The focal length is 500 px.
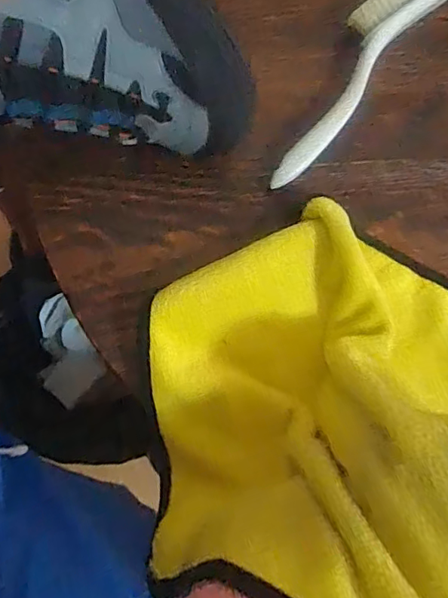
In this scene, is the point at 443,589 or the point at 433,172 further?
the point at 433,172

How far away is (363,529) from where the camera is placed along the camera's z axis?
24.8cm

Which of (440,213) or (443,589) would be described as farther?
(440,213)

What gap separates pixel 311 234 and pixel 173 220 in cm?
9.5

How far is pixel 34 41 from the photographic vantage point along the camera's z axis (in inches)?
8.94

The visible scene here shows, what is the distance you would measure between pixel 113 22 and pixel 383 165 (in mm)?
224

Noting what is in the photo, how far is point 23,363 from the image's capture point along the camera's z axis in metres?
0.714

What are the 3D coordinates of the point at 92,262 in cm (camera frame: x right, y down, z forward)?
(-9.2, -2.8, 34.1)

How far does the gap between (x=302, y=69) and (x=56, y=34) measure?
8.08 inches

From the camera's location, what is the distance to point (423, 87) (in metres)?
0.372

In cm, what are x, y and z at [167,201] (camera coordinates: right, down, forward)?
(-4.1, -7.2, 34.8)

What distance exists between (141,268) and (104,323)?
0.044 metres

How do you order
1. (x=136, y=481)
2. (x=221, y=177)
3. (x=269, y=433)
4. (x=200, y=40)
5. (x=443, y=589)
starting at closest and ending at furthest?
(x=443, y=589)
(x=200, y=40)
(x=269, y=433)
(x=221, y=177)
(x=136, y=481)

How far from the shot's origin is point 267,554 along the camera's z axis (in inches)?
9.93

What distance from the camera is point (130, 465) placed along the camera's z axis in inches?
24.71

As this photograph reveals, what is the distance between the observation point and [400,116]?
369mm

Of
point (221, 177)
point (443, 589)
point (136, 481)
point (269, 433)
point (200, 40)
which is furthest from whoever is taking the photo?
point (136, 481)

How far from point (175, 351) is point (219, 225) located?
0.092 meters

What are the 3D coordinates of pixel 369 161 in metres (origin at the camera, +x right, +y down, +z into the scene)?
(0.106, -0.105, 0.366)

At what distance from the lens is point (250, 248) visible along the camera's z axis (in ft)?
1.080

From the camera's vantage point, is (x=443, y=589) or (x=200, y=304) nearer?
(x=443, y=589)

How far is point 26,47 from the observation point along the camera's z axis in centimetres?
22.8

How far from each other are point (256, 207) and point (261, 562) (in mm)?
203
